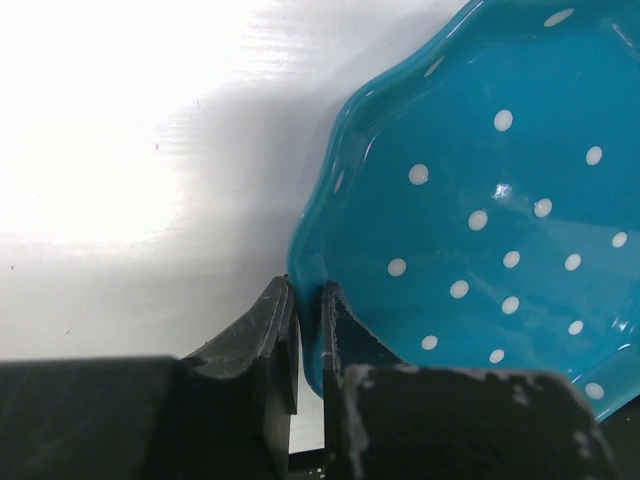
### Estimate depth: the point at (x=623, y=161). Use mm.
Depth: 163 mm.

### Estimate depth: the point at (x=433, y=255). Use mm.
Depth: 161 mm.

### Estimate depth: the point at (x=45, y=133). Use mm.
Depth: 119 mm.

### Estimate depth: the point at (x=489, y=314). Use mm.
Depth: 178 mm.

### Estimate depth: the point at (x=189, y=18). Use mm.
Depth: 116 mm.

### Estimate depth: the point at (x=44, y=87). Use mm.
Depth: 114 mm.

